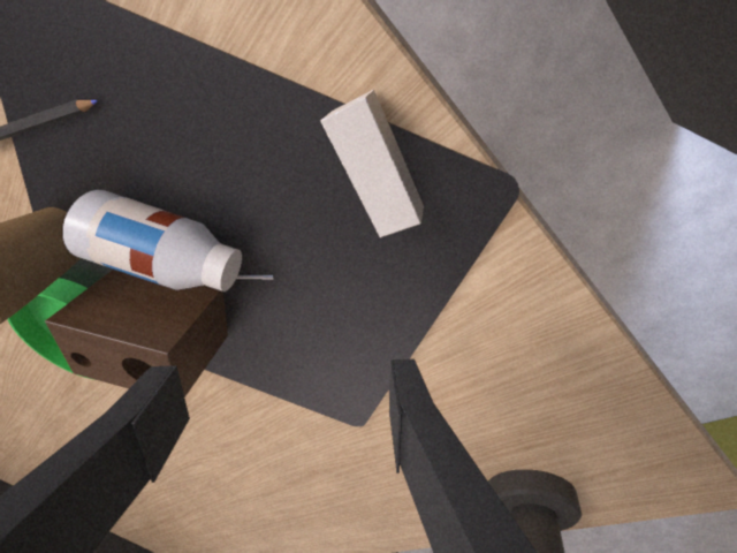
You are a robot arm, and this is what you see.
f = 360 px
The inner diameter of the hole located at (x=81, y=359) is 1.6 cm.
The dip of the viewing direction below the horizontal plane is 53°.
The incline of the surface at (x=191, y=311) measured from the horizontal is 90°.
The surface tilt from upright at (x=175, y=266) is 55°.
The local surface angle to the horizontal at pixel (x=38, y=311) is 1°.
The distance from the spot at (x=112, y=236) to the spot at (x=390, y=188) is 17.5 cm.
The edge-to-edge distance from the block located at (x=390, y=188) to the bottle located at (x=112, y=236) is 9.8 cm.
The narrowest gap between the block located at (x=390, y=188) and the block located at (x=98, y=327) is 15.2 cm.
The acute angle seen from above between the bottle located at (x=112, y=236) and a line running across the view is 15°.
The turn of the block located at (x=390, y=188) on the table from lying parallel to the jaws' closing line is 63°.
